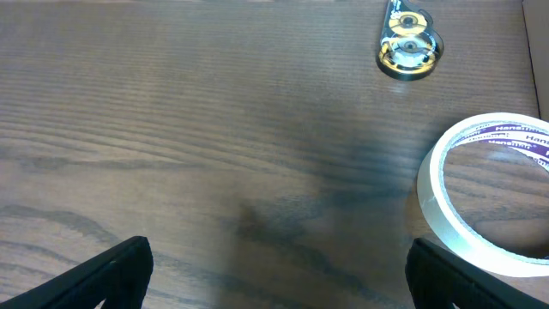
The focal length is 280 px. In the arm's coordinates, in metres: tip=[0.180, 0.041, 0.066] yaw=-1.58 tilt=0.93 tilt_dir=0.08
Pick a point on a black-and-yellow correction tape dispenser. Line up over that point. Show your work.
Black-and-yellow correction tape dispenser: pixel (413, 46)
Spot straight below the gripper: (291, 270)
Offset right in the picture ≈ 0.098 m
Offset up in the picture ≈ 0.157 m
Picture right, in the arm's axes = (cos(yaw), sin(yaw)) = (cos(-1.58), sin(-1.58)) = (-0.009, -1.000)
Picture up, in the arm's axes = (-sin(yaw), cos(yaw)) = (1.000, -0.009)
Move = offset right × picture right + offset up × picture up = 0.098 × (-0.009, -1.000) + 0.157 × (1.000, -0.009) = (0.156, -0.099) m
New position = tip + move = (0.180, 0.041) + (0.156, -0.099) = (0.336, -0.058) m
Distance to move = √(0.156² + (-0.099)²) = 0.185 m
Already lined up (within 0.02 m)? 0.185 ≥ 0.02, so no
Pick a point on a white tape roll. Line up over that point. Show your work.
White tape roll: pixel (517, 131)
Spot straight below the gripper: (291, 270)
Offset right in the picture ≈ 0.141 m
Offset up in the picture ≈ 0.075 m
Picture right, in the arm's axes = (cos(yaw), sin(yaw)) = (cos(-1.58), sin(-1.58)) = (-0.009, -1.000)
Picture up, in the arm's axes = (-sin(yaw), cos(yaw)) = (1.000, -0.009)
Move = offset right × picture right + offset up × picture up = 0.141 × (-0.009, -1.000) + 0.075 × (1.000, -0.009) = (0.074, -0.142) m
New position = tip + move = (0.180, 0.041) + (0.074, -0.142) = (0.254, -0.101) m
Distance to move = √(0.074² + (-0.142)²) = 0.160 m
Already lined up (within 0.02 m)? 0.160 ≥ 0.02, so no
